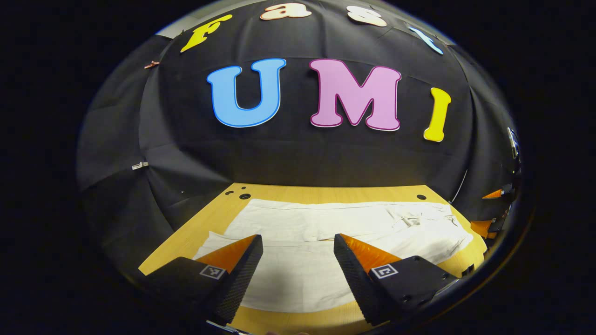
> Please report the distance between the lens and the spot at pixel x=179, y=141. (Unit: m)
roughly 0.567 m
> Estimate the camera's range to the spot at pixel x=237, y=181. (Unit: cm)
roughly 71.3 cm
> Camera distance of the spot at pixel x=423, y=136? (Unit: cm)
roughly 42.8 cm
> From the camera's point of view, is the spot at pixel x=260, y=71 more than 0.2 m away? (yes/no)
yes
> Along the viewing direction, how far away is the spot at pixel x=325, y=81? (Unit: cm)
roughly 39.3 cm
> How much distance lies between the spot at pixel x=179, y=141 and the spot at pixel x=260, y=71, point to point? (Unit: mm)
roughly 556 mm
